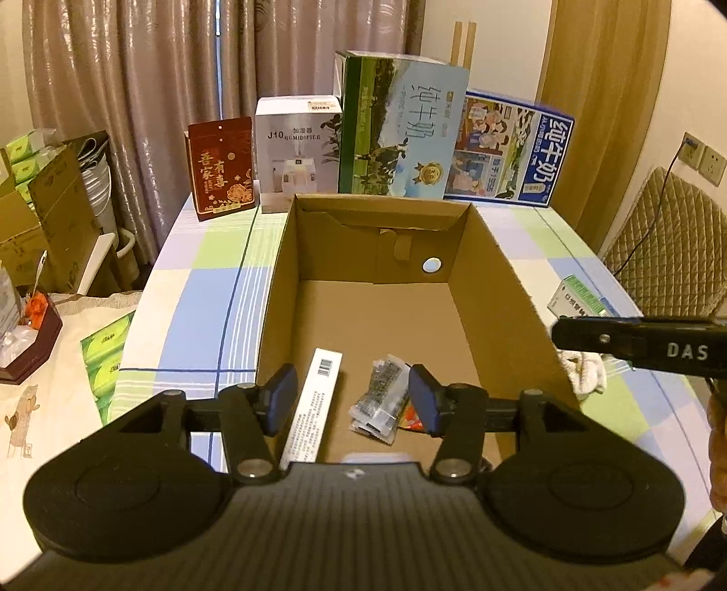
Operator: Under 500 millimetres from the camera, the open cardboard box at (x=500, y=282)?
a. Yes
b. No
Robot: a. Yes
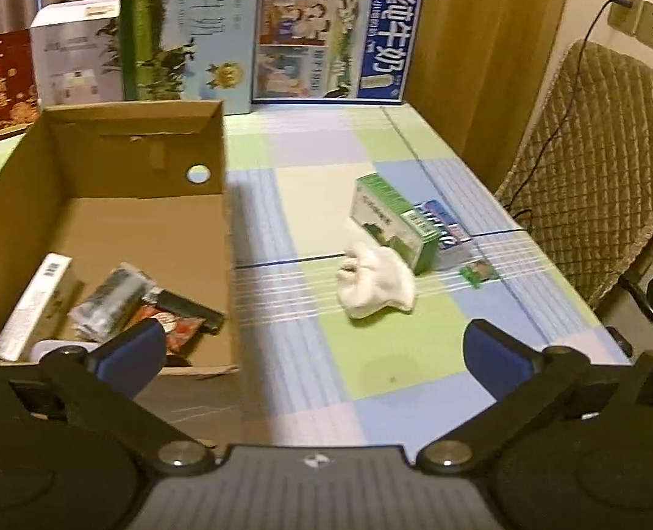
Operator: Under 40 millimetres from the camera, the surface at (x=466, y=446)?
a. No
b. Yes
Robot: a. No
